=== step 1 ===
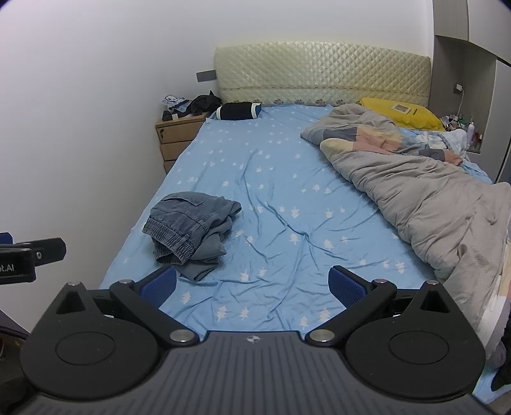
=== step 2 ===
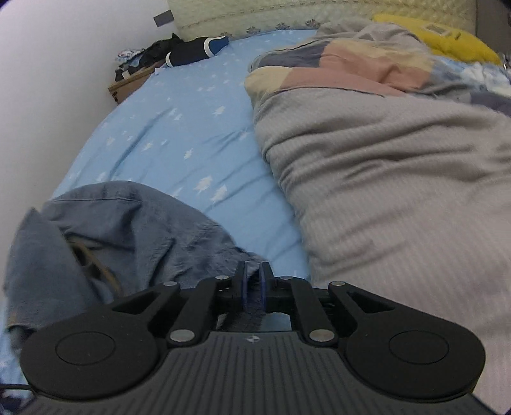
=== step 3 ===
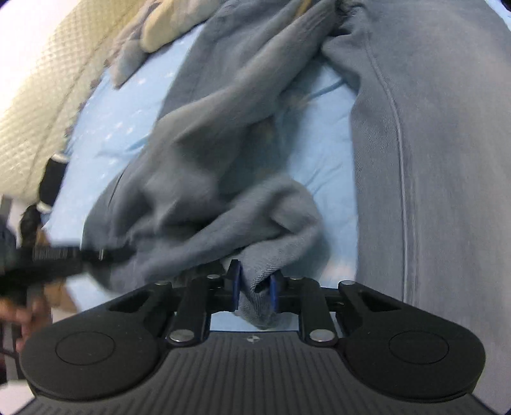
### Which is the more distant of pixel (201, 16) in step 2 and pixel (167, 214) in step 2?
pixel (201, 16) in step 2

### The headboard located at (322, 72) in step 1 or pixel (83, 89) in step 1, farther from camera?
headboard located at (322, 72) in step 1

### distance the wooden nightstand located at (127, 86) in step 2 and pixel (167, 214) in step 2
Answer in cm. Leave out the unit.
138.7

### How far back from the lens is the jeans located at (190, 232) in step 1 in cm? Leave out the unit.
62.5

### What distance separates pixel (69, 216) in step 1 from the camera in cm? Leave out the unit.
90.5

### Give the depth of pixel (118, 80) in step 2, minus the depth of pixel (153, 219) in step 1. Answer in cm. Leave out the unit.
52.3

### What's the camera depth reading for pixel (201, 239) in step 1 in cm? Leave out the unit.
63.1

